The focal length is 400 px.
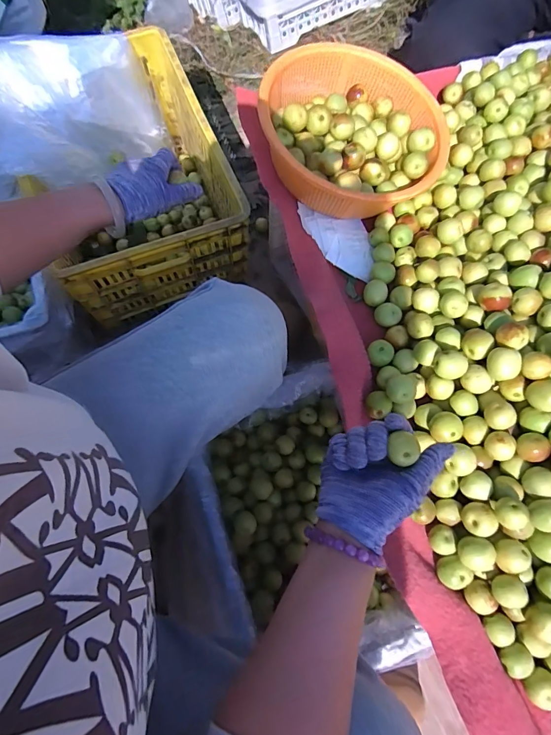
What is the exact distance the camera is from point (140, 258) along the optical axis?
2.333 ft

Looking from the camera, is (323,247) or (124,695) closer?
(124,695)

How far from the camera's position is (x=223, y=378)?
0.403 m

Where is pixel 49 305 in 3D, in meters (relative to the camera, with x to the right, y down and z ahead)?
(-0.398, -0.109, 0.697)

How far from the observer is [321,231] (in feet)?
1.865

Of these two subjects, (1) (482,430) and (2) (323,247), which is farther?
(2) (323,247)

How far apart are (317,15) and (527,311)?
125.3 cm

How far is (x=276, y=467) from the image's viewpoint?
65.8 cm

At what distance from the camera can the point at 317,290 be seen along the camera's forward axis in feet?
1.780

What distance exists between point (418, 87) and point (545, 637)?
70.1 centimetres

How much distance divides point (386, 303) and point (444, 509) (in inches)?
10.37

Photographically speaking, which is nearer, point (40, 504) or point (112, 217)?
point (40, 504)

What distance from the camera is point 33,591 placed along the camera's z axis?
0.704ft

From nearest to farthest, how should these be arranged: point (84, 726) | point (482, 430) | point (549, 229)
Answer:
1. point (84, 726)
2. point (482, 430)
3. point (549, 229)

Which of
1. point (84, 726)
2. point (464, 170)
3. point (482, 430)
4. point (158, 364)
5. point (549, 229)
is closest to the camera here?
point (84, 726)

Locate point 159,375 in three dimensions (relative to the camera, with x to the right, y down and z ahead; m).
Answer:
(-0.114, 0.008, 0.390)

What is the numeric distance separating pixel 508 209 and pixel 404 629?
0.594 meters

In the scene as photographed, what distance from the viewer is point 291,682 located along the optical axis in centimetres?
27.7

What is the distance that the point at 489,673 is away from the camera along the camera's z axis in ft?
1.300

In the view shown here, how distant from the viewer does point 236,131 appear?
1142 millimetres

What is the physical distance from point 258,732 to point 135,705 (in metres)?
0.099

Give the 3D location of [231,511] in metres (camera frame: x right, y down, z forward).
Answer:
(-0.068, 0.223, 0.612)

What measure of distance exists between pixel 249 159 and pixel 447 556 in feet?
3.466
